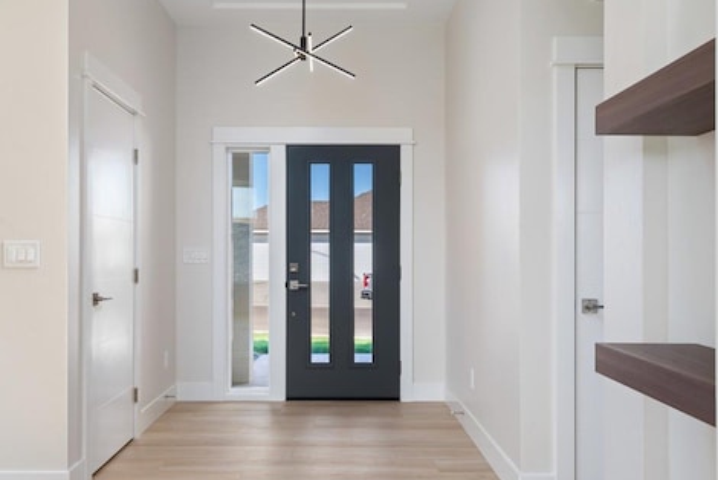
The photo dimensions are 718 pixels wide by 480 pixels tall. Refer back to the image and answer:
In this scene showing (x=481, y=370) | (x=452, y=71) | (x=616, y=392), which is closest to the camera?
(x=616, y=392)

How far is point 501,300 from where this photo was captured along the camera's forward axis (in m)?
3.28

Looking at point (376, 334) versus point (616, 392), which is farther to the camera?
point (376, 334)

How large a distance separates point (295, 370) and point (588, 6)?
11.0 ft

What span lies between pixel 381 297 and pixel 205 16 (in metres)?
2.59

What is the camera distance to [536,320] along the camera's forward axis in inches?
117

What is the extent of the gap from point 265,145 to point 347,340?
171 cm

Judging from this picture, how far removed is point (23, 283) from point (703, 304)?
272 centimetres

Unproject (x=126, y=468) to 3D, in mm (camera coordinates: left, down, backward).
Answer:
(1257, 1232, -3280)

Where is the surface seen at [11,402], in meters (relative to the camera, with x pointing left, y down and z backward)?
(1.61, 0.76, -2.80)

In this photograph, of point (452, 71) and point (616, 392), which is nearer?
point (616, 392)

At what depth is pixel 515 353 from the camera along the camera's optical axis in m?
3.04

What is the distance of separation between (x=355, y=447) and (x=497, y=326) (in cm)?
115

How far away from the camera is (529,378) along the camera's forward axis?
2.95 m

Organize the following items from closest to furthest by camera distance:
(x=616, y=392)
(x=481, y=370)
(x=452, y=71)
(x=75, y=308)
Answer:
(x=616, y=392), (x=75, y=308), (x=481, y=370), (x=452, y=71)

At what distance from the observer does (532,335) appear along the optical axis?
297cm

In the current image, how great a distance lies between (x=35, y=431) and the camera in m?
2.80

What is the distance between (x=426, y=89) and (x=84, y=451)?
142 inches

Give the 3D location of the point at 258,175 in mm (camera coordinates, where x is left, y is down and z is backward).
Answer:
(828, -536, -5098)

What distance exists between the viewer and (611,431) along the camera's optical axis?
1.68 meters

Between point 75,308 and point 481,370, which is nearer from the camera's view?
point 75,308

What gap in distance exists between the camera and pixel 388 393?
501 centimetres

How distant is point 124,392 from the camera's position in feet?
12.0
